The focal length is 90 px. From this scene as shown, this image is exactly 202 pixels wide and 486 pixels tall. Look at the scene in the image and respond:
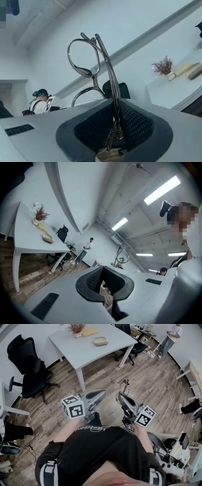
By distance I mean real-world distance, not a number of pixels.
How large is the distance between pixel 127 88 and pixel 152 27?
1.034 metres

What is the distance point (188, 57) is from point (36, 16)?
300.6 centimetres

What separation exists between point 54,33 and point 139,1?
1930 millimetres

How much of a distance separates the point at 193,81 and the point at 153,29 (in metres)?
1.163

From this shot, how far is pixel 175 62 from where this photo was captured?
1153 mm

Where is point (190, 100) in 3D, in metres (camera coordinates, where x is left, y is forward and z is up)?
(-0.514, 0.410, -0.158)

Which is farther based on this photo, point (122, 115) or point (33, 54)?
point (33, 54)

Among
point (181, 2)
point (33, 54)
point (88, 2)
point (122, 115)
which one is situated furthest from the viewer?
point (33, 54)

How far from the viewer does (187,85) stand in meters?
0.506

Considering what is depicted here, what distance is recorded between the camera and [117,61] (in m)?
1.531

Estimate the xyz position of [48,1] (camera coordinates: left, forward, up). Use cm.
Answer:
(115.0, 131.1, 149.7)

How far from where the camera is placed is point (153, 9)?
40.15 inches

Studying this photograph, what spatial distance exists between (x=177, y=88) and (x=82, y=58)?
1483mm

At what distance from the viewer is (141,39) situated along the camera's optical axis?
4.302 feet

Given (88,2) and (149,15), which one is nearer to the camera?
(149,15)

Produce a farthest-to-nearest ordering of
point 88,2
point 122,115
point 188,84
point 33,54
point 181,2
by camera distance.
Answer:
point 33,54 > point 88,2 > point 181,2 > point 188,84 > point 122,115

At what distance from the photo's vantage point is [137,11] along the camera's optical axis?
1127mm

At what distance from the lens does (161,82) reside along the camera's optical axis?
3.223 feet

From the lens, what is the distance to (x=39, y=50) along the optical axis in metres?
2.120

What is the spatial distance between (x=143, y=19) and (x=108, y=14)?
0.622 m

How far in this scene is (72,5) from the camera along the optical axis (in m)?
1.603

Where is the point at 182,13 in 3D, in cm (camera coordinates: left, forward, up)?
(-141.5, 91.2, 111.1)

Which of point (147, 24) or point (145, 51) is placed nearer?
point (147, 24)
